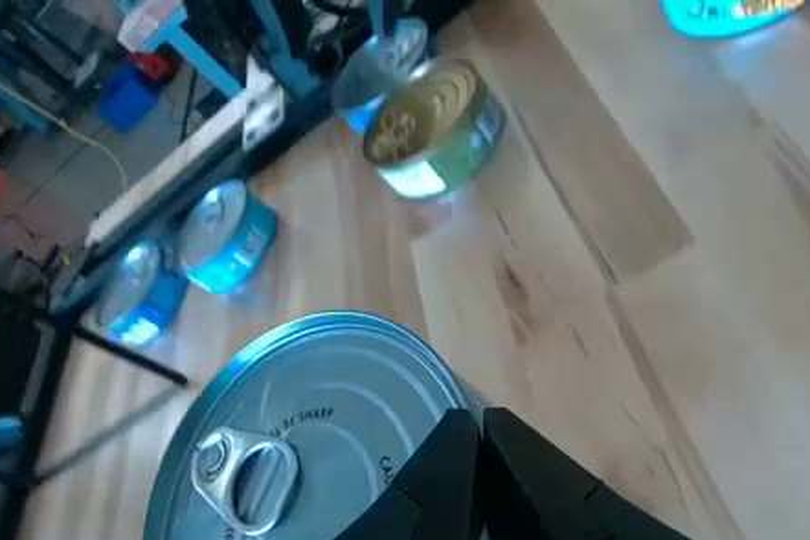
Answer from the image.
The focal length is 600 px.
- Give your best guess for how wide the green-labelled can is. [inches] Reply in plain English.
- To grasp the green-labelled can, the gripper must open about 3.1 in.
- I'd like the distance from the camera to the lid at (212, 221). [inches] Reply in plain English.
- Measured from the camera, the lid at (212, 221) is 18.3 in away.
